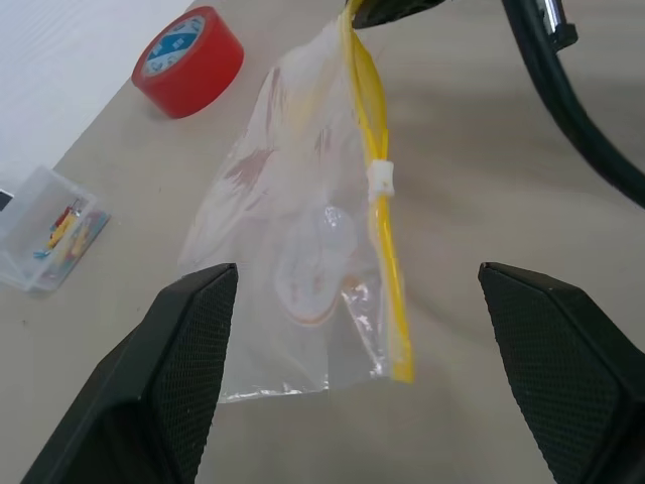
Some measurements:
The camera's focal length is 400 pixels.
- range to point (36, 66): 0.610 metres
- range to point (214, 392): 0.083 metres
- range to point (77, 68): 0.624 metres
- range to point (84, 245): 0.381 metres
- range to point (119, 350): 0.066 metres
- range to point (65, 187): 0.413 metres
